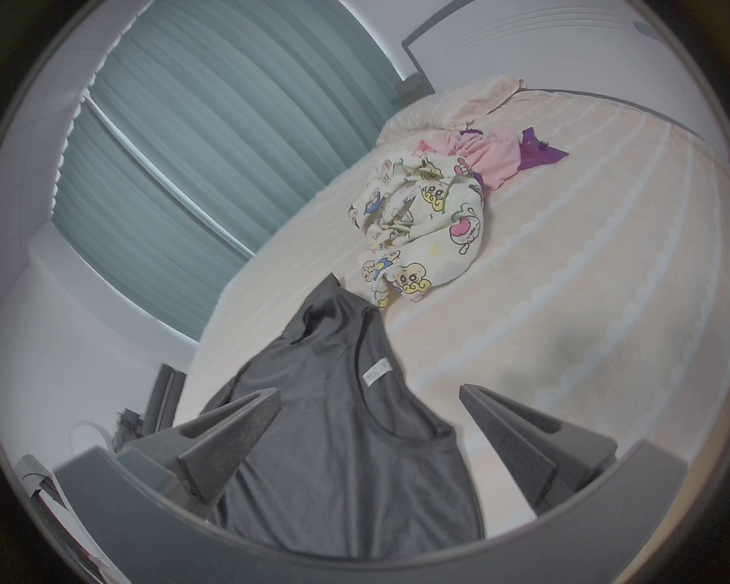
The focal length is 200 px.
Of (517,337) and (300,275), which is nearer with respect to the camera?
(517,337)

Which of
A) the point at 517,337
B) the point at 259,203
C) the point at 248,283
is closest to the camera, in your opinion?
the point at 517,337

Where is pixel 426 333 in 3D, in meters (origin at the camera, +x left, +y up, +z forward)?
(-0.070, -0.046, 0.215)

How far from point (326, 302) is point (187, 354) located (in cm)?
272.4

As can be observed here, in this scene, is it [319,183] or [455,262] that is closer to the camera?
[455,262]

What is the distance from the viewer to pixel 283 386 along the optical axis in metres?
0.296

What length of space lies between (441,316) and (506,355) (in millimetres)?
82

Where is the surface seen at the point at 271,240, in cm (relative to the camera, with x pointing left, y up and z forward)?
(58.6, 32.7, 115.0)

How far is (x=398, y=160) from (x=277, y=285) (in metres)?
0.487

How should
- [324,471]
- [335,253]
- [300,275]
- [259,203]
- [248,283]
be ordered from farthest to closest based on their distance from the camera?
[259,203]
[248,283]
[300,275]
[335,253]
[324,471]

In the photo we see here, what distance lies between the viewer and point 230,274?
1.633 metres

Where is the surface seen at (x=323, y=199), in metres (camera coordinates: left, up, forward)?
(0.204, 0.463, 0.913)

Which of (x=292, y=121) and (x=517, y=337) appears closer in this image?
(x=517, y=337)

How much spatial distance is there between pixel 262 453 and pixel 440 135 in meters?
0.917

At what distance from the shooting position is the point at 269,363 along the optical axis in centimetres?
36.3

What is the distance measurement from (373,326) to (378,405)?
0.100 metres

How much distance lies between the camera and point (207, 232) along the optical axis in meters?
1.343

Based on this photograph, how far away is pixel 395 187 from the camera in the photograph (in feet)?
0.990

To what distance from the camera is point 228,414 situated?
58 mm

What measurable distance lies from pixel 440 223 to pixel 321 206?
0.741 meters

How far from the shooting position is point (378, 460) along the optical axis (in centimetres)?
15.6

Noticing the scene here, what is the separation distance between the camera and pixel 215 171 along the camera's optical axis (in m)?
1.086

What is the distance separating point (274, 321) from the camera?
0.463 meters
